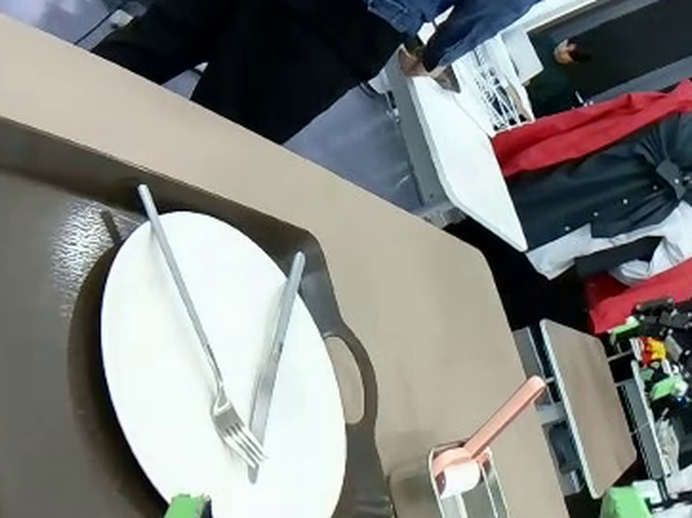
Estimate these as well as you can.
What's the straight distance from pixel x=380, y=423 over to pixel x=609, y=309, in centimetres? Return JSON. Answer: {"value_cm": 146.5}
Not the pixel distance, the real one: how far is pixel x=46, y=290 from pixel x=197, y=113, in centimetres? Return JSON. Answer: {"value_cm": 27.5}
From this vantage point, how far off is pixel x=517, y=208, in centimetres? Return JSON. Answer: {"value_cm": 207.5}
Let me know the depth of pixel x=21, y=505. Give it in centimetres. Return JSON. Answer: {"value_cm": 31.6}
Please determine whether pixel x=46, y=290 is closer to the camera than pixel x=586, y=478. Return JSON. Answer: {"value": true}
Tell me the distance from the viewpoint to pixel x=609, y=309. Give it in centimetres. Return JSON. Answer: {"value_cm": 194.8}
